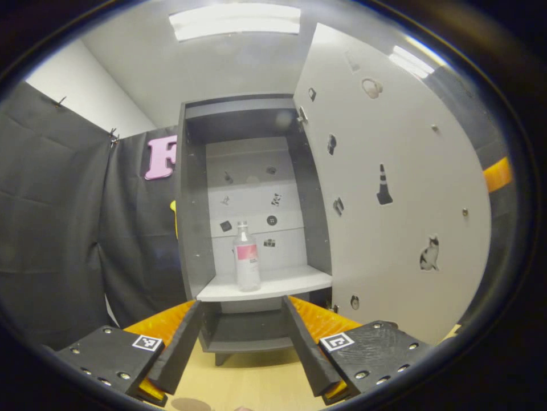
Prompt: What depth does the camera see point 165,222 at? Roughly is fine. Write numbers in words.
Response: eighty-five centimetres

Prompt: I need to know if point 354,232 is closer than 80 centimetres to the camera. (yes/no)
Response: yes

Prompt: Give me the depth of point 107,174. Roughly is fine. Write numbers in words.
Response: eighty-five centimetres

Prompt: Is point 122,123 more remote from the camera than point 205,92? (yes/no)
Response: no

Prompt: Estimate how far from the lens point 272,299 is. Roughly is fine. Write numbers in words.
Response: sixty-four centimetres

Prompt: For this image, determine the depth of point 130,131. Roughly is fine. Write numbers in words.
Response: one hundred sixty-five centimetres

